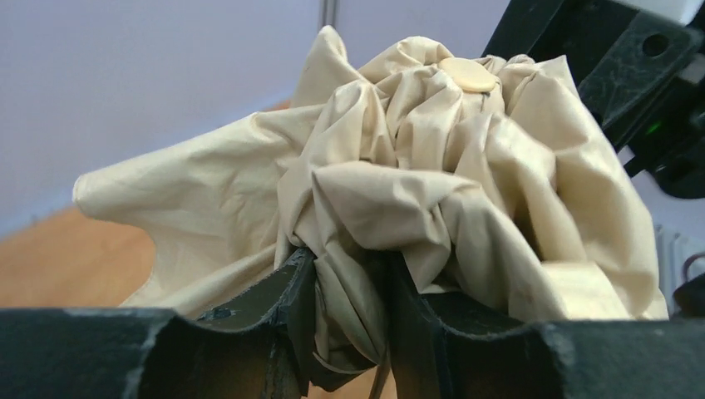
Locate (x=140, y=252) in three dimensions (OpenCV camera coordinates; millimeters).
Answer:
(-291, 66, 476)

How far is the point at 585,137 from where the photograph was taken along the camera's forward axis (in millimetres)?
97

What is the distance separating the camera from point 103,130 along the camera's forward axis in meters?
0.490

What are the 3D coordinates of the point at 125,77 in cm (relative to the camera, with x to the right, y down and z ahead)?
(-31.7, -17.1, 48.4)

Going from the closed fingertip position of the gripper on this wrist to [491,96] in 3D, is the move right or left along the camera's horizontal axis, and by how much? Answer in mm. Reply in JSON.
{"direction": "right", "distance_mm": 42}

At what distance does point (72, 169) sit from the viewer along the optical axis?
1.573ft

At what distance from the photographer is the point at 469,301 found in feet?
0.284

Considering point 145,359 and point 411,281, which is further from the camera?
point 411,281

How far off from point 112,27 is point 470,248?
0.540 meters

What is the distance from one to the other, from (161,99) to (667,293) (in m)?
0.838

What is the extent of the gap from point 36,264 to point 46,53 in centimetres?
25.3

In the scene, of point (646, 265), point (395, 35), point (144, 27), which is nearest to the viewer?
point (646, 265)

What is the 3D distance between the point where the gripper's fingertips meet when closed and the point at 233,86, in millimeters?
590

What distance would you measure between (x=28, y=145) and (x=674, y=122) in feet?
1.960

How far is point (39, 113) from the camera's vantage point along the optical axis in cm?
42.1

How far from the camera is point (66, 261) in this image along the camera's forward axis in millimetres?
450

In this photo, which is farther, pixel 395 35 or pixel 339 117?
pixel 395 35

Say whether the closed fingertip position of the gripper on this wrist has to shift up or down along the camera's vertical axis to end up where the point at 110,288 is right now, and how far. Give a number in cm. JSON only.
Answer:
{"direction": "down", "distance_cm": 8.6}

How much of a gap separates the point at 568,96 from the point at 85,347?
11.9 centimetres

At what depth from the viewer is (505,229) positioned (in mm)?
81

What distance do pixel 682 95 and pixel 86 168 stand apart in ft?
2.023

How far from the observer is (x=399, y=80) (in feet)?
0.366

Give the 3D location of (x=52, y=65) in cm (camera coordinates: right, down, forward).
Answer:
(-35.4, -15.9, 41.0)

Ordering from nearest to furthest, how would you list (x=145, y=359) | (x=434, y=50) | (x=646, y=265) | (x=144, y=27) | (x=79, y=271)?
1. (x=145, y=359)
2. (x=646, y=265)
3. (x=434, y=50)
4. (x=79, y=271)
5. (x=144, y=27)

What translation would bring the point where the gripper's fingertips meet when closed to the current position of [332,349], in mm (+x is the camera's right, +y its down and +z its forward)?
(-7, 29, -35)

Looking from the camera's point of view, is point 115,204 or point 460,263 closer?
point 460,263

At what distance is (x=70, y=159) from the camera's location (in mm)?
471
